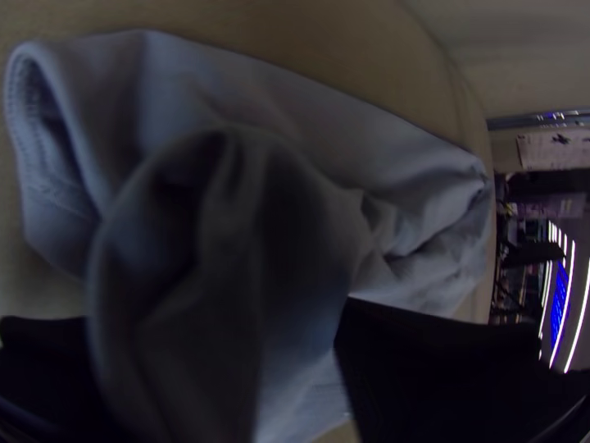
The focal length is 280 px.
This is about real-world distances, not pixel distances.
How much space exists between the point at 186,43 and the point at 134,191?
0.07 m

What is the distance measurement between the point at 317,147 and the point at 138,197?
9.9cm

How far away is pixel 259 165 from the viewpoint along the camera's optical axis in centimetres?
9.9

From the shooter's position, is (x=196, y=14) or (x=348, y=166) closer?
(x=196, y=14)

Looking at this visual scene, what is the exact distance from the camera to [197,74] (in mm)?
97

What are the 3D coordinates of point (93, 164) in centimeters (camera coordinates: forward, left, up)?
(7.1, 6.3, 1.8)

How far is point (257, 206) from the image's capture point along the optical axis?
9.8cm

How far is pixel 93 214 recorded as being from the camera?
0.07 meters

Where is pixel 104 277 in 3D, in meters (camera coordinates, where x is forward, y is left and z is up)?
(0.067, 0.054, -0.016)

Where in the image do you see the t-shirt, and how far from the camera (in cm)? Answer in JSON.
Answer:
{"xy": [287, 221], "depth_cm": 10.2}

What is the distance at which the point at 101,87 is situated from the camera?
0.237 feet

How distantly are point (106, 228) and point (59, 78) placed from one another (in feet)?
0.18

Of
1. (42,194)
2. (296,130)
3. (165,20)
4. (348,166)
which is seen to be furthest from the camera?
(348,166)

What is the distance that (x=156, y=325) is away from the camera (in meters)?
0.07

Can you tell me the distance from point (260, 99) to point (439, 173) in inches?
7.68

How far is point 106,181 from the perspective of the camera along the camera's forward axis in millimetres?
74

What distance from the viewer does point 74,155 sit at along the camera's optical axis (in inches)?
2.69

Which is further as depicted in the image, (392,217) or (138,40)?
(392,217)
